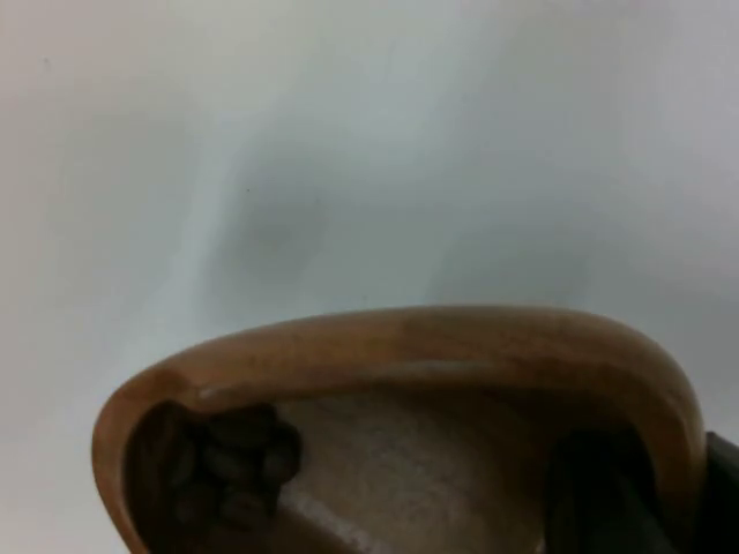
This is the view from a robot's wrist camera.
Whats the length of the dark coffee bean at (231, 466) approximately 1.1 cm
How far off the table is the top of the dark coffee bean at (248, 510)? approximately 6.1 cm
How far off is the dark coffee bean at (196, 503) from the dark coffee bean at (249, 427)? approximately 1.7 cm
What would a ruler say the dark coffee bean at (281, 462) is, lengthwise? approximately 1.2 cm
